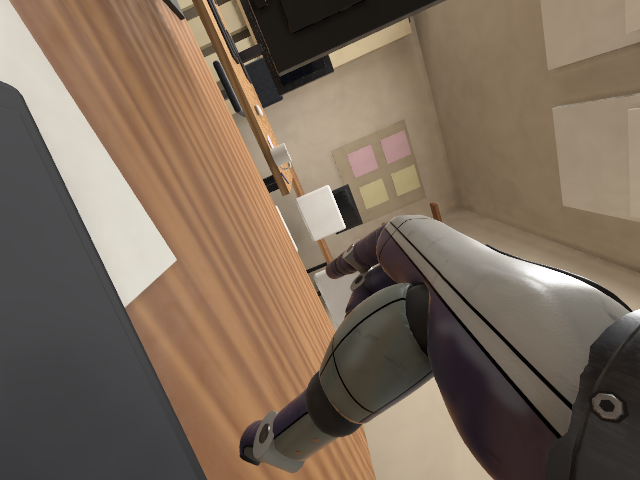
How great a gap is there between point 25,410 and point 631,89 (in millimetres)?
2923

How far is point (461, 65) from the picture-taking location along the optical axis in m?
3.24

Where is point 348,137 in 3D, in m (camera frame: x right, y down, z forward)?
(0.436, -1.567, 4.198)

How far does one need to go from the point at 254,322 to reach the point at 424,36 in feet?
15.18

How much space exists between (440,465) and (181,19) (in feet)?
7.70

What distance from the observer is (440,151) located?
14.337 ft

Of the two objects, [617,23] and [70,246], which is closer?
[70,246]

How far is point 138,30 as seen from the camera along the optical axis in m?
0.42

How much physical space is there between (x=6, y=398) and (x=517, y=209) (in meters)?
4.09

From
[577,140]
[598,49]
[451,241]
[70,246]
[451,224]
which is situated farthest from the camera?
[451,224]

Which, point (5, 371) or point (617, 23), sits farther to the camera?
point (617, 23)

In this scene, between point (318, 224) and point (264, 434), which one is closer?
point (264, 434)

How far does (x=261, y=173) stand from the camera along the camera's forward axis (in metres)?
4.27

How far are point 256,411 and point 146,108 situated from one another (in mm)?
382

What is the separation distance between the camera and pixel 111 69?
29.8cm

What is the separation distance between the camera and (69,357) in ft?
0.39

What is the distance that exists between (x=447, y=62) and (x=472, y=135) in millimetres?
962

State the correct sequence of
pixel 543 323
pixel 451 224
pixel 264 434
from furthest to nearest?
1. pixel 451 224
2. pixel 264 434
3. pixel 543 323

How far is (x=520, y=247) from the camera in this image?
10.153ft

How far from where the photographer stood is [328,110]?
4058 mm

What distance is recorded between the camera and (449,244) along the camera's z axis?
0.09 metres

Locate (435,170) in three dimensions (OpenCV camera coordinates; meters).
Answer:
(1.875, -1.128, 4.459)

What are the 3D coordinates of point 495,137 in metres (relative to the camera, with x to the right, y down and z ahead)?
(2.031, -1.186, 3.179)
